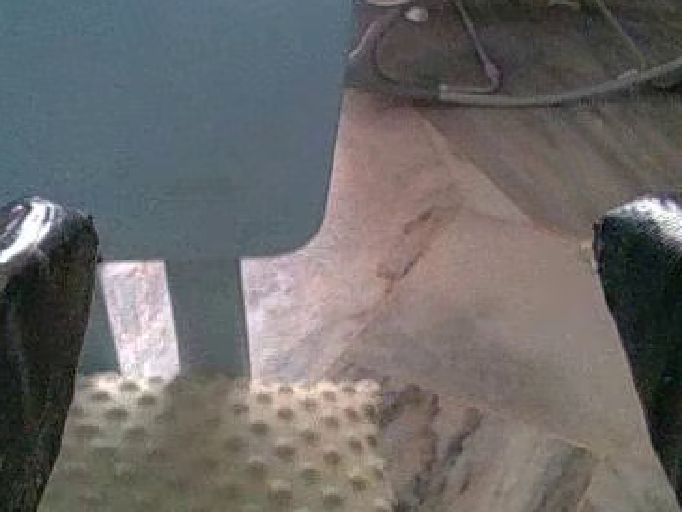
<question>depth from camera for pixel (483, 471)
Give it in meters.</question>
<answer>~0.856 meters</answer>
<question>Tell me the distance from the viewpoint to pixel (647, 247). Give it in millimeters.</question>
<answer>~92 millimeters</answer>
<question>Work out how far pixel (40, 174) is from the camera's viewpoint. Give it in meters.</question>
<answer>~0.404 meters</answer>
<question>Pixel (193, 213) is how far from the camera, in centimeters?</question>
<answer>~42.4 centimeters</answer>
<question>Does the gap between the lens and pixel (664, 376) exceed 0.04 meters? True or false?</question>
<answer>True</answer>
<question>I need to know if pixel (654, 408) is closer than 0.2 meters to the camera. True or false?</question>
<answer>True</answer>
